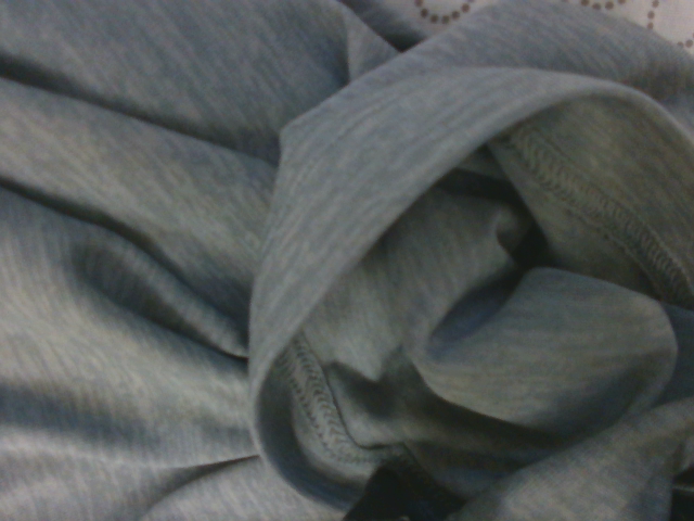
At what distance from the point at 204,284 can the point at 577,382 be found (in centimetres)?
6.9

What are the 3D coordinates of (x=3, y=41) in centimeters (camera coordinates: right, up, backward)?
(-5.5, 3.4, -10.6)

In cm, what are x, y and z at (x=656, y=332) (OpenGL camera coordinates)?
(5.0, -1.3, -10.8)

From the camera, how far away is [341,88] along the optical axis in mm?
123

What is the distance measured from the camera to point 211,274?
12.5 centimetres

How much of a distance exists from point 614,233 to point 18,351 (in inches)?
4.41

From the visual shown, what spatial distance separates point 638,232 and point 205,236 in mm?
78

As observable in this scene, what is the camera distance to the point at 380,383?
0.121m

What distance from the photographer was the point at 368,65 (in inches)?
4.79

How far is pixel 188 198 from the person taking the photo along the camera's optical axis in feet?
0.380

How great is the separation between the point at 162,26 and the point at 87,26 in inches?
0.46

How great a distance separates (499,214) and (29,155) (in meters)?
0.080

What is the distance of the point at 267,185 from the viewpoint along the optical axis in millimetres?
119

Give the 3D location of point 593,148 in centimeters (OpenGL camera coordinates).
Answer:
(4.1, 1.8, -11.0)

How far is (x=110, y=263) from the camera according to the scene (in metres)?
0.117

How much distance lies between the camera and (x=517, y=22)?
4.51 inches

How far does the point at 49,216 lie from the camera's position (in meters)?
0.112

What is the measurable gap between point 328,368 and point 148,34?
0.066 metres
